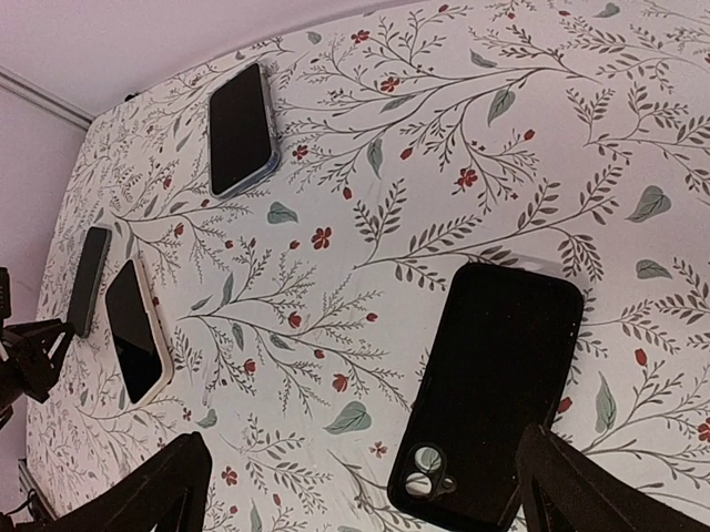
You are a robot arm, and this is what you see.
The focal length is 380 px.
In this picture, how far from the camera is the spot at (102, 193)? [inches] 18.3
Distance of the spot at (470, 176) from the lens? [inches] 8.9
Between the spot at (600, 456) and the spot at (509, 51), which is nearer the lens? spot at (600, 456)
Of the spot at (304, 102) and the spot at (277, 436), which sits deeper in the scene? spot at (304, 102)
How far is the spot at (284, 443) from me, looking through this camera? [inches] 9.5
